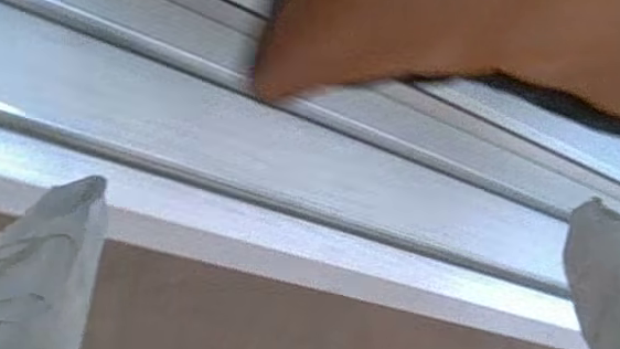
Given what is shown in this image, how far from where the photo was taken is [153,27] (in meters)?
0.29

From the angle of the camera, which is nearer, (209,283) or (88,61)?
(88,61)

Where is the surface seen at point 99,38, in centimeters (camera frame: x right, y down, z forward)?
(-8.1, -5.2, 27.9)

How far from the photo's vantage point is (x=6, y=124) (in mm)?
264

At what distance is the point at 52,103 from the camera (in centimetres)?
27.2

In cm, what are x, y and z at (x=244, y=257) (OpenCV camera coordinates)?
(-3.0, 3.8, 32.6)

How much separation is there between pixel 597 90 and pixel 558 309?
19.5 cm

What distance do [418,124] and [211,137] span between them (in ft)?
0.37

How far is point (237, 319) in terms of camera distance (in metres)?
0.41

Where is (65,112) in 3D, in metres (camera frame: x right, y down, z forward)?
(-0.094, -0.024, 0.274)

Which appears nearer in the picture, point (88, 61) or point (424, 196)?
point (88, 61)

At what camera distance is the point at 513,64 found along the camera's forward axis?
26.1 cm

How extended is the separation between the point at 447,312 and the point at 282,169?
13.9 cm

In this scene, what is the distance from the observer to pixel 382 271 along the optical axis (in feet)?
1.20

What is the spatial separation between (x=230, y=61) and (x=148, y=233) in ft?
0.26

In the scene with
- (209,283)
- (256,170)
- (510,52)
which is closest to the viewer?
(510,52)

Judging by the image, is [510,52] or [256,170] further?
[256,170]

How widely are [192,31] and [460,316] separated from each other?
219 millimetres

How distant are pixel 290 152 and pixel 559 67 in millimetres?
119

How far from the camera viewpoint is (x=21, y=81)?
0.27m

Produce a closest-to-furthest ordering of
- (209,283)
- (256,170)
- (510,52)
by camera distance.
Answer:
(510,52)
(256,170)
(209,283)

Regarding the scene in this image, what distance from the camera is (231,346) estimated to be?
15.94 inches

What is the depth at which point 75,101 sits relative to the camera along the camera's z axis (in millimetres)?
276
